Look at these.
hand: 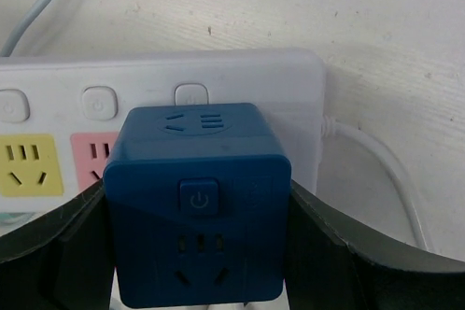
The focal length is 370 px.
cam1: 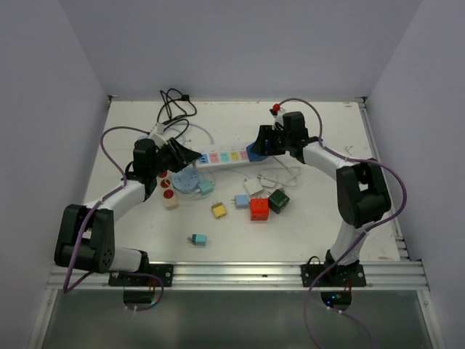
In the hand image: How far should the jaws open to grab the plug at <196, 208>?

about 5.6 cm

